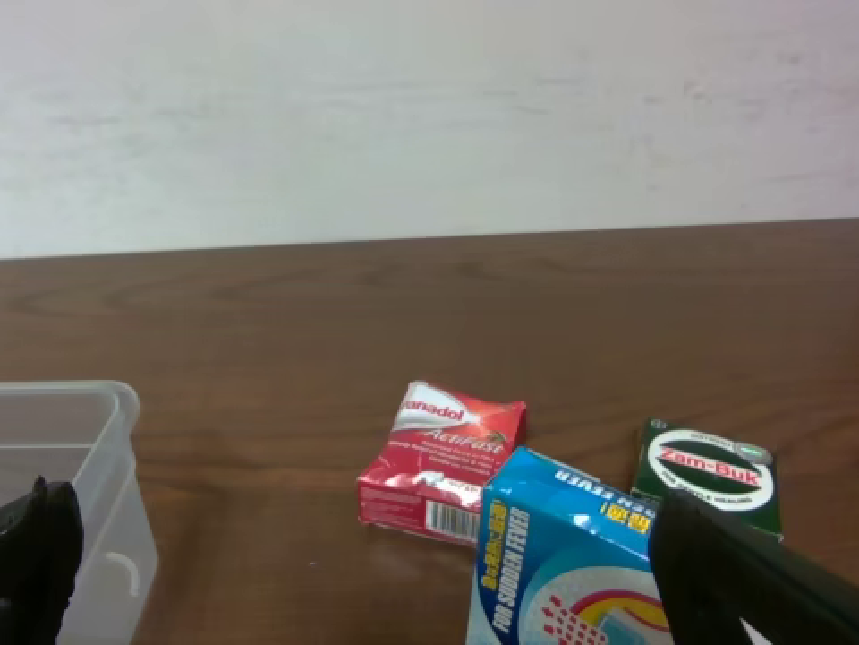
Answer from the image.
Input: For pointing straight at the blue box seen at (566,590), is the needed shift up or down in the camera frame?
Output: To be aimed dead at the blue box seen at (566,590), I should move in my camera view down.
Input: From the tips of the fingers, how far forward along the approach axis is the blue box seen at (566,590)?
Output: Along the tool axis, the blue box seen at (566,590) sits beyond the tool tip by 5.9 cm.
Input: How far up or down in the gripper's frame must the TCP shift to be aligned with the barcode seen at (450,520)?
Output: The up/down move of the end effector in its own frame that lines it up with the barcode seen at (450,520) is 13.0 cm down.
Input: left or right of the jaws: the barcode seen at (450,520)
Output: In the photo, the barcode seen at (450,520) is found to the right of the gripper.
